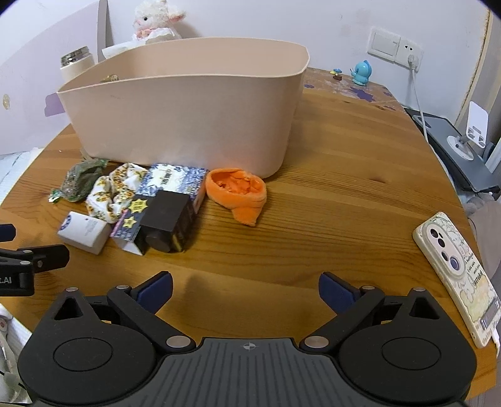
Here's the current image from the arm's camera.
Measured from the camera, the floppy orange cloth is 21 cm away.
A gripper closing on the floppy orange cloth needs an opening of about 6 cm.
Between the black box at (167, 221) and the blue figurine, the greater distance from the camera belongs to the blue figurine.
